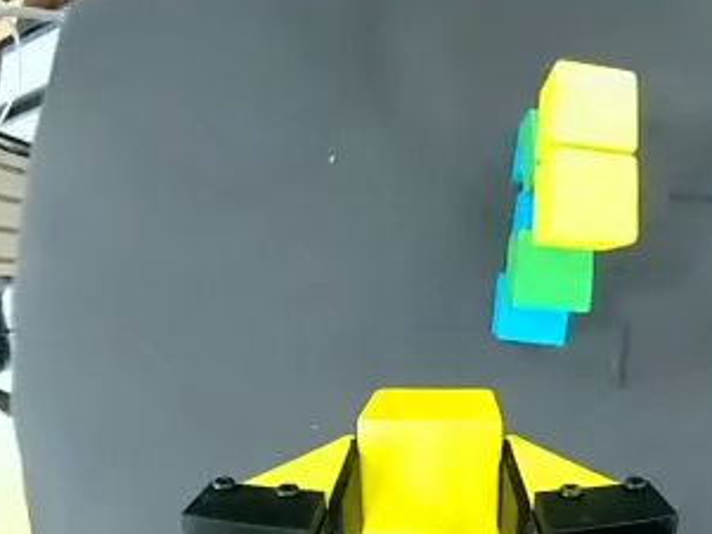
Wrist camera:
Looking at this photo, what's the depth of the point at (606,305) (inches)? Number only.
8.8
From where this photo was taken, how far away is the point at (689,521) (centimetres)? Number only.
20.9
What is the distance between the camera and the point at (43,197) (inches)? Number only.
11.3
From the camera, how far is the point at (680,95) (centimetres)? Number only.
21.8
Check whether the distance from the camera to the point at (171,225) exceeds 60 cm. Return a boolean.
false
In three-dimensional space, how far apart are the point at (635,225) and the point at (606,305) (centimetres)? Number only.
9.5
